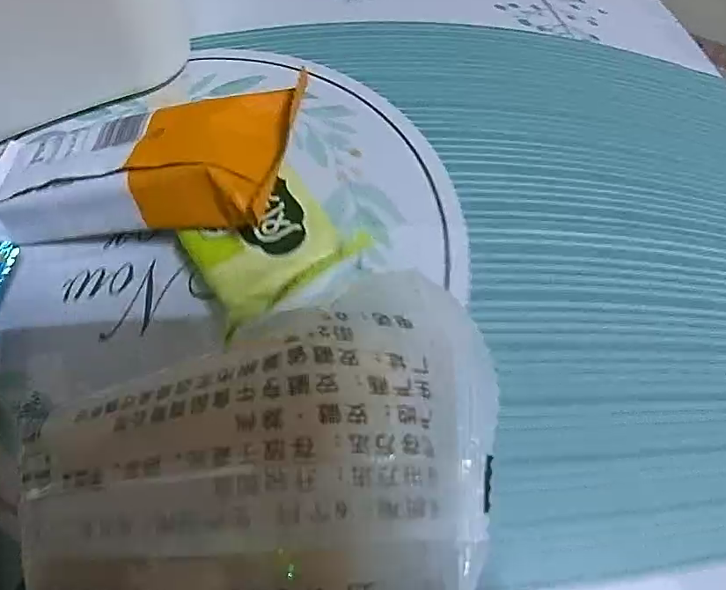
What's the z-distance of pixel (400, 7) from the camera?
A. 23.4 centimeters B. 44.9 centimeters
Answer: A.
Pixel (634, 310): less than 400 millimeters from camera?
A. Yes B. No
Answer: A.
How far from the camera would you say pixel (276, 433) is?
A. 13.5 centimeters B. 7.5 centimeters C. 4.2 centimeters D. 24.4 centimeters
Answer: B.
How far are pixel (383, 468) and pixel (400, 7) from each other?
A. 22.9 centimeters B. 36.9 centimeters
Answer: A.
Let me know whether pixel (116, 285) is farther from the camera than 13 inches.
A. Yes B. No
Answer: B.
